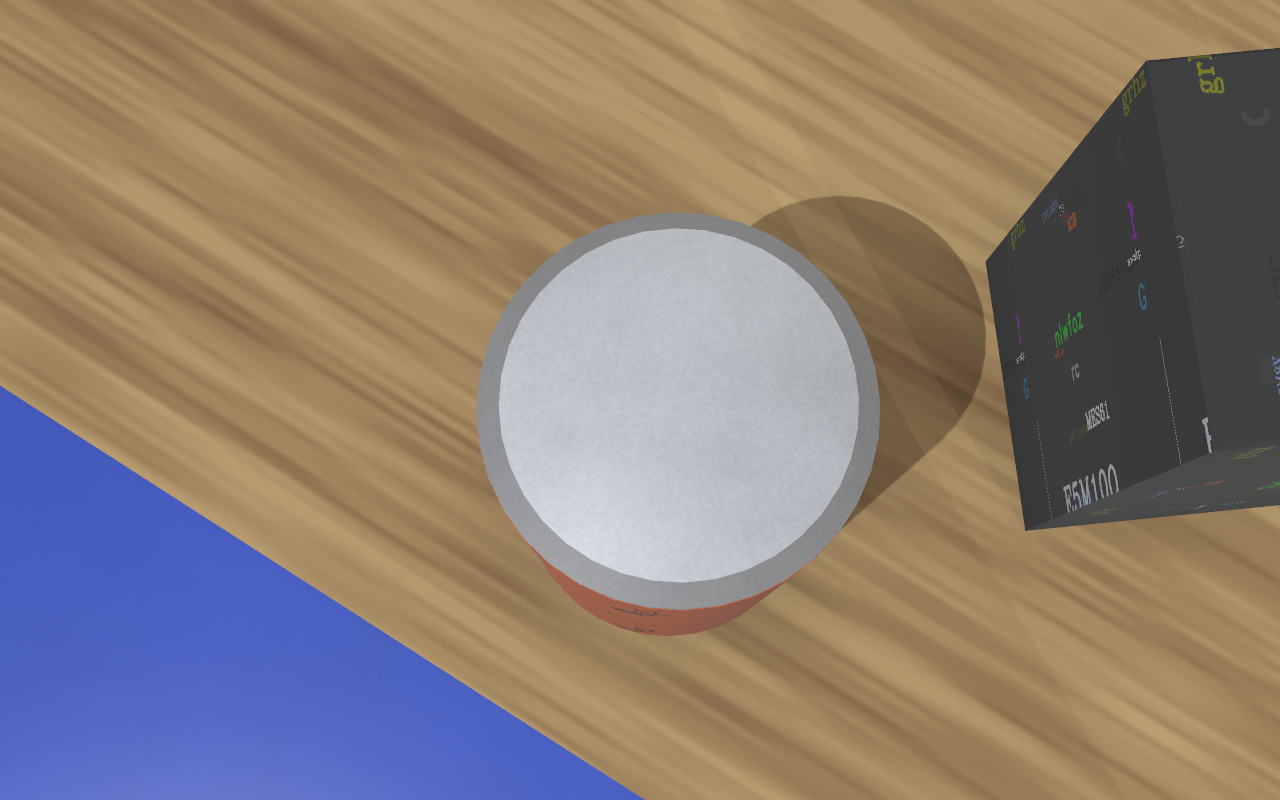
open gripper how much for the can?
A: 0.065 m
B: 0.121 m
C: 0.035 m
A
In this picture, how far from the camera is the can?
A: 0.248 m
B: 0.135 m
A
